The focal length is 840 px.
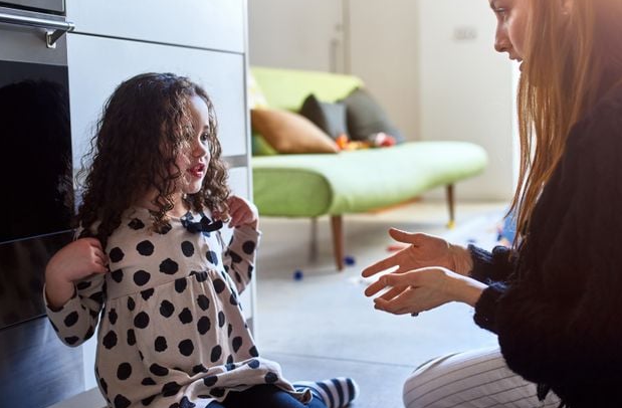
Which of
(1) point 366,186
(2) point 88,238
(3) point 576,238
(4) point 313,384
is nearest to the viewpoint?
(3) point 576,238

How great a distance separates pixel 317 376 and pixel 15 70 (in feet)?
3.17

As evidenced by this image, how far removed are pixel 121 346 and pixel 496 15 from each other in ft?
2.58

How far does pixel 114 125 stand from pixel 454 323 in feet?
4.50

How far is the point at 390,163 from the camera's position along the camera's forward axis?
3725 millimetres

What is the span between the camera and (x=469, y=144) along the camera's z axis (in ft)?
16.9

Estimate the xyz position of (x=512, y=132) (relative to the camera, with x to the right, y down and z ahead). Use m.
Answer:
(1.32, -0.47, 5.43)

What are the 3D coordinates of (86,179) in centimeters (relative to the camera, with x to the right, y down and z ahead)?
(-39, -4, 146)

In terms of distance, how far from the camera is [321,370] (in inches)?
78.9

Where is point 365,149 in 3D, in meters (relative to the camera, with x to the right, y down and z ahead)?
(0.28, -0.28, 4.34)

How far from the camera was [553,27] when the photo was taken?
3.35ft

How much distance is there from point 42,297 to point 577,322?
3.19 ft

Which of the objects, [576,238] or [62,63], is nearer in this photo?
[576,238]

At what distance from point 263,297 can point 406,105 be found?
340cm

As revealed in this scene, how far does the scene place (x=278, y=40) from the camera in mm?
6138

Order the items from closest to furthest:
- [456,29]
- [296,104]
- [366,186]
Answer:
[366,186], [296,104], [456,29]

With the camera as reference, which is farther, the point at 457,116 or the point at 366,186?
the point at 457,116

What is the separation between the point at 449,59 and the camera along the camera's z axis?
18.6 ft

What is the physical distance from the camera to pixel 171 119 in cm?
139

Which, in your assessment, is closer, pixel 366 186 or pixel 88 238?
pixel 88 238

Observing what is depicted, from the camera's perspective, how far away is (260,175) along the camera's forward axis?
3.23 m

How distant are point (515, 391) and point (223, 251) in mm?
600

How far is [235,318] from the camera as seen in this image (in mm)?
1489
